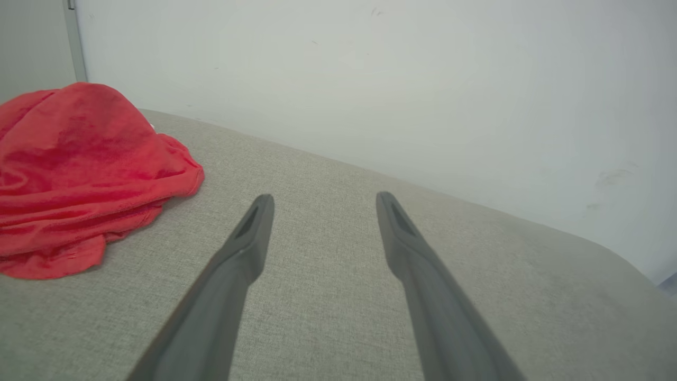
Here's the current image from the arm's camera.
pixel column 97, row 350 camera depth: 0.157 m
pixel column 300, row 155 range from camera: 0.464 m
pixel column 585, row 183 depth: 0.685 m
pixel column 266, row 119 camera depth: 0.668 m
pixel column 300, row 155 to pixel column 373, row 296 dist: 0.285 m
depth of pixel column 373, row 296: 0.249 m
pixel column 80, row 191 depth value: 0.206 m
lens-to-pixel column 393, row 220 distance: 0.088 m
